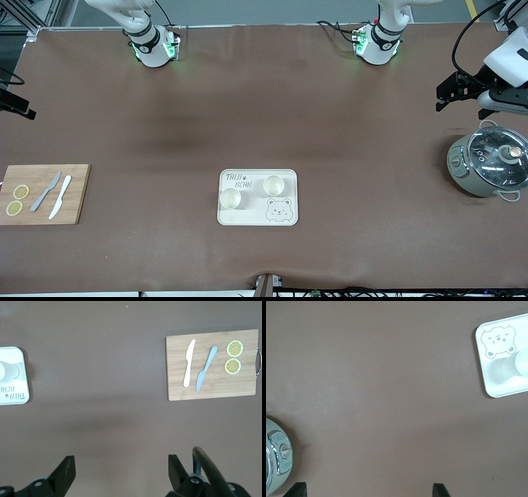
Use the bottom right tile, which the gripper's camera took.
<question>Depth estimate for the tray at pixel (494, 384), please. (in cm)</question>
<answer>66.3 cm.</answer>
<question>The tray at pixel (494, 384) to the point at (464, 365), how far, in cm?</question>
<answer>10.7 cm.</answer>
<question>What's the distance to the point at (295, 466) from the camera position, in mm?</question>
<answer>632 mm.</answer>
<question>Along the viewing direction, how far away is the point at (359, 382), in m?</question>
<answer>0.644 m.</answer>
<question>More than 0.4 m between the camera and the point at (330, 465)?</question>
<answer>Yes.</answer>
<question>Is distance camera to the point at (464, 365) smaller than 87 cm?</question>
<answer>Yes.</answer>
